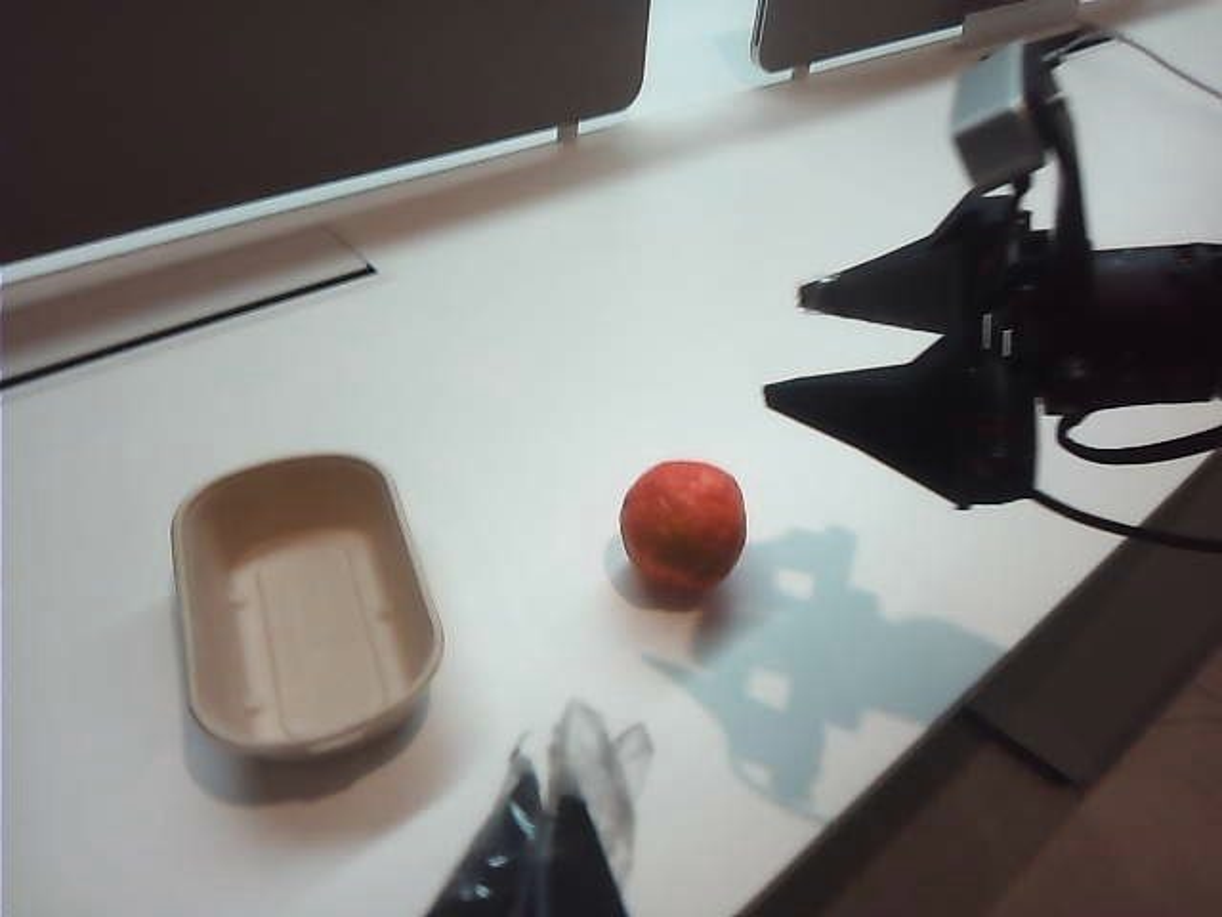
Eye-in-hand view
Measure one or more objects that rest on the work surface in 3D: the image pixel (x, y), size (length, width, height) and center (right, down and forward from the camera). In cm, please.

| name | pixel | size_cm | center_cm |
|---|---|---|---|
| red apple | [682, 524] | [6.6, 4.7, 7.4] | [3.8, 4.9, 48.7] |
| beige plastic tray | [312, 627] | [18.7, 11.2, 5.0] | [-15.6, 7.9, 45.4] |

